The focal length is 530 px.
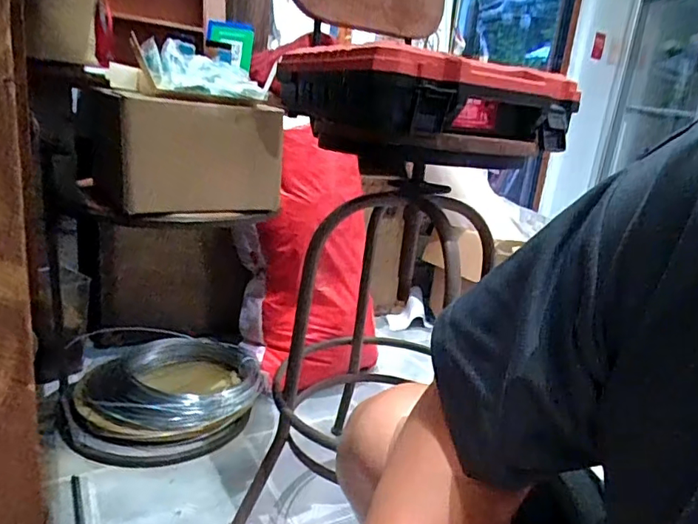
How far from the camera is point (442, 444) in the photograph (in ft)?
1.218

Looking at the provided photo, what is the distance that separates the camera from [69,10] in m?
1.211

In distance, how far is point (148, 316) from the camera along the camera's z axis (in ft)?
5.143

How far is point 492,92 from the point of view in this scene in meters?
0.656

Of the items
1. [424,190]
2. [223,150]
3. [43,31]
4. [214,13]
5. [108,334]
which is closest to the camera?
[424,190]

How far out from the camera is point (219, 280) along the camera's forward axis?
62.55 inches

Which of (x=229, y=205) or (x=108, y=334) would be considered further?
(x=108, y=334)

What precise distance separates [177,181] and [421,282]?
3.550 ft

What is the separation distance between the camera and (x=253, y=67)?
1599 millimetres

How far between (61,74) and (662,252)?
140.6cm

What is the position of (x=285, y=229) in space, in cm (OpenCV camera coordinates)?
(-15.7, -8.2, 133.3)

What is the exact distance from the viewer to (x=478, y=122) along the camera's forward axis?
73.4cm

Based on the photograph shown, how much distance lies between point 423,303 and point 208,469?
41.80 inches

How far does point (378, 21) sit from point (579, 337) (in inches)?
35.12

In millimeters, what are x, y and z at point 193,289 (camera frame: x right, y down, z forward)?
(-453, 79, 1579)

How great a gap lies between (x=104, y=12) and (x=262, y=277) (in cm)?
72.0

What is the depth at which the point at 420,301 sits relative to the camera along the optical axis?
192.6 centimetres

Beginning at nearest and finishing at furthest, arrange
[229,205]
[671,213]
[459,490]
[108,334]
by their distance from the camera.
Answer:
[671,213], [459,490], [229,205], [108,334]

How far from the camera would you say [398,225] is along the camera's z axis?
5.174 feet

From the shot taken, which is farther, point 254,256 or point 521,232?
point 521,232

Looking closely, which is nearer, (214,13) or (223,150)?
(223,150)

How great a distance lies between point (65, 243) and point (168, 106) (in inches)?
26.39

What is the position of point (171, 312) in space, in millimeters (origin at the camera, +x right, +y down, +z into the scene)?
(-515, 148, 1579)
